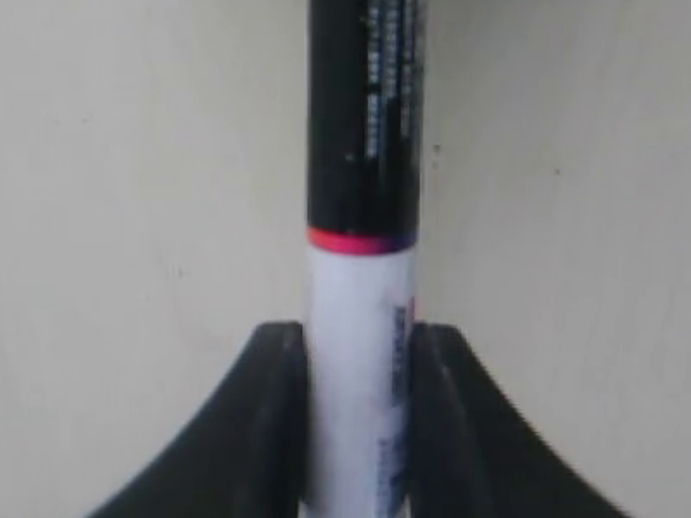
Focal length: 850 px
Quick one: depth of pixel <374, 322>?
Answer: 9.9 centimetres
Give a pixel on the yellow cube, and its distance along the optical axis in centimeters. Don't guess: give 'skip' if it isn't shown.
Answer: skip
